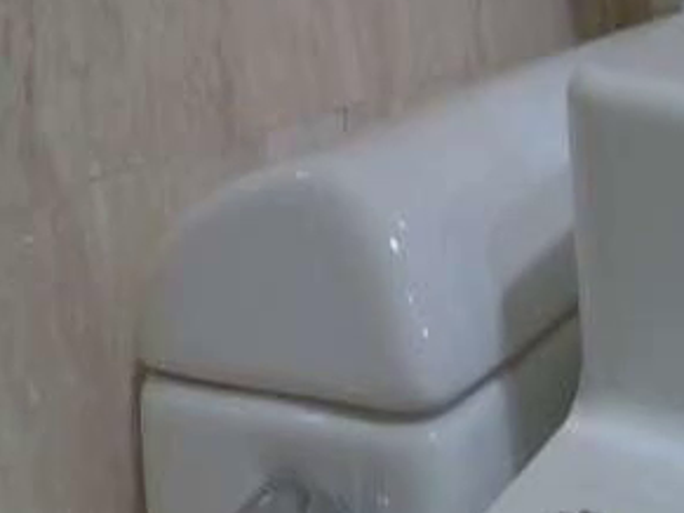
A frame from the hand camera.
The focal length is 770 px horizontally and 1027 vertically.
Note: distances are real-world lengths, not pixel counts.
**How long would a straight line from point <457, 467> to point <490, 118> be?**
120 millimetres

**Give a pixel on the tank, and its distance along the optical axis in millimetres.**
<367, 262>, 246 millimetres

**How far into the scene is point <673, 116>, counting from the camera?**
About 203 millimetres from the camera.

